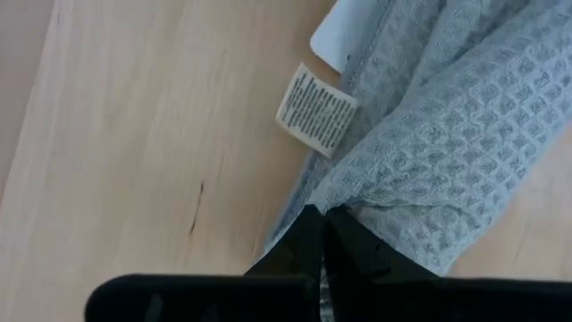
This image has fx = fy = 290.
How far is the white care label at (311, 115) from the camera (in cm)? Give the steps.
True size ≈ 2.3 cm
Edges: (297, 138), (331, 86)
Size in the image = √((331 - 297)² + (138 - 86)²) = 62 px
Distance from the camera = focal length × true size / size in the image = 290 × 2.3 / 62 = 10.8 cm
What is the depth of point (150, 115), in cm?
11.3
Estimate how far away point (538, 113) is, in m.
0.103
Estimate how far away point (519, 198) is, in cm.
12.0
